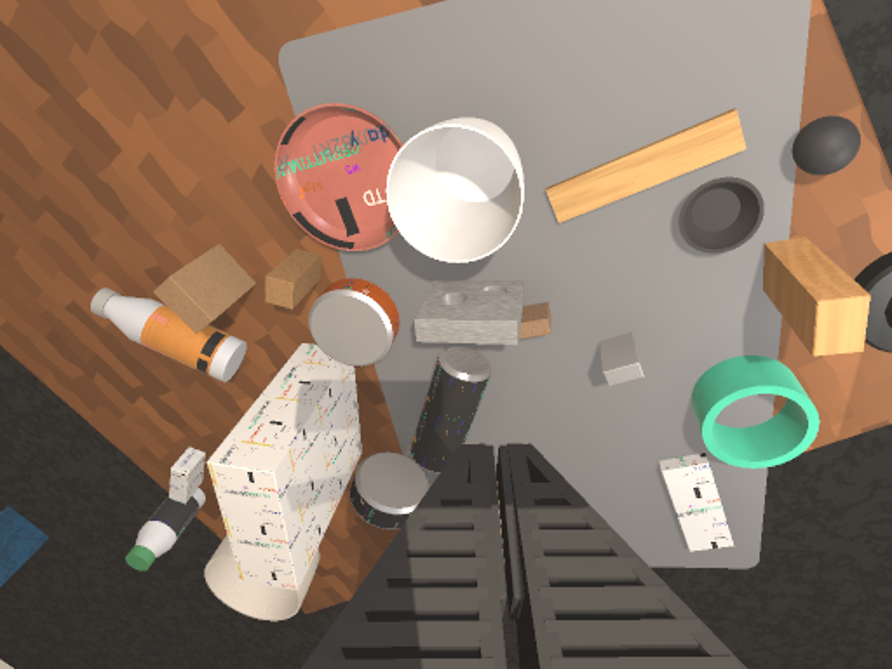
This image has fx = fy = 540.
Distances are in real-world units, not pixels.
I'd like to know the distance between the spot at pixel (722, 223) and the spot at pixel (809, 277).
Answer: 84 mm
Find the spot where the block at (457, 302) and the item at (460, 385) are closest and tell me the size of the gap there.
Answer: 44 mm
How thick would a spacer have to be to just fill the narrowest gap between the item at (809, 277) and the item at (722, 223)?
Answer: 20 mm
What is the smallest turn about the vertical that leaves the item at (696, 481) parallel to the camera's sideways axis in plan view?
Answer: 65 degrees
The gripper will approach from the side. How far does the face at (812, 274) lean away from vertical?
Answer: 0 degrees
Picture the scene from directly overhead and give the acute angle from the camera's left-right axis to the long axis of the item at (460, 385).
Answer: 75 degrees
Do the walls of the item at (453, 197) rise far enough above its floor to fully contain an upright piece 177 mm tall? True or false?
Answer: false
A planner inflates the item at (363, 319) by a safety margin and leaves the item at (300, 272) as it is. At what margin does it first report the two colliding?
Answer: 10 mm
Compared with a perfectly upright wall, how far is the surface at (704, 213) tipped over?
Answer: 90 degrees
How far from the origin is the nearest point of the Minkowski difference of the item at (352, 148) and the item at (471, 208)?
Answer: 12 mm
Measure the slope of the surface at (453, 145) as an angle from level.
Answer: 1 degree
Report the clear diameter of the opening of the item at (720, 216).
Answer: 54 mm
